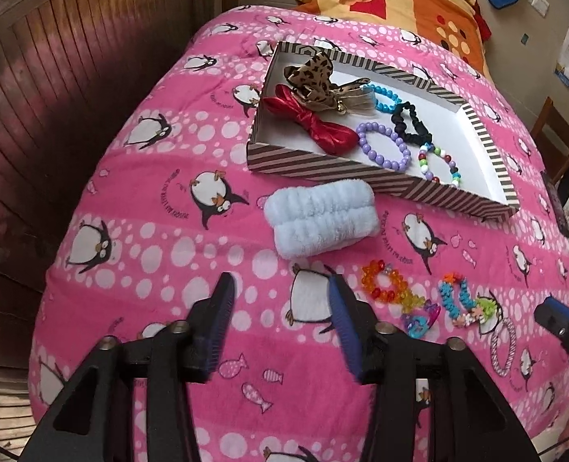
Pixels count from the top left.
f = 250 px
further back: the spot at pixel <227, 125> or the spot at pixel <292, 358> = spot at pixel <227, 125>
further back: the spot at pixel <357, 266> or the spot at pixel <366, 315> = spot at pixel <357, 266>
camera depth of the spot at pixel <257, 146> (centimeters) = 18.4
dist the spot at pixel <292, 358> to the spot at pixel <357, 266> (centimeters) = 8.6
